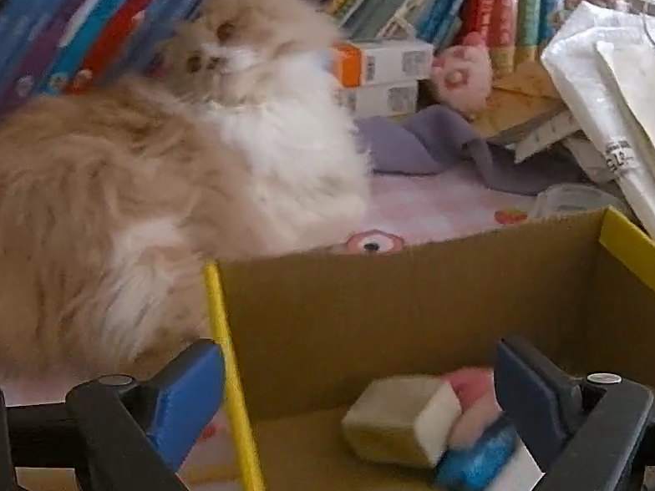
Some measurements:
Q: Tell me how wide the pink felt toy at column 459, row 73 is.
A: 6.8 cm
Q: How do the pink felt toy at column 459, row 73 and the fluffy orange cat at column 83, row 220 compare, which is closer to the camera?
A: The fluffy orange cat
